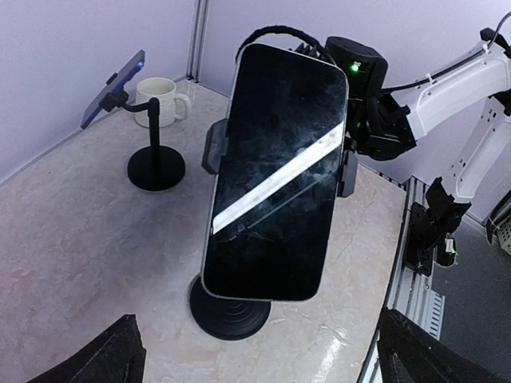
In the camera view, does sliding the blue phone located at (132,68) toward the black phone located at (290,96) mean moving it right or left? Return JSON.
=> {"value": "right"}
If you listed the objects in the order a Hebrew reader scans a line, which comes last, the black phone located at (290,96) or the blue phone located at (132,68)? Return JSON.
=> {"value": "the blue phone"}
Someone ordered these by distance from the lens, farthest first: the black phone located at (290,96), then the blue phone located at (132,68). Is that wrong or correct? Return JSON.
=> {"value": "wrong"}
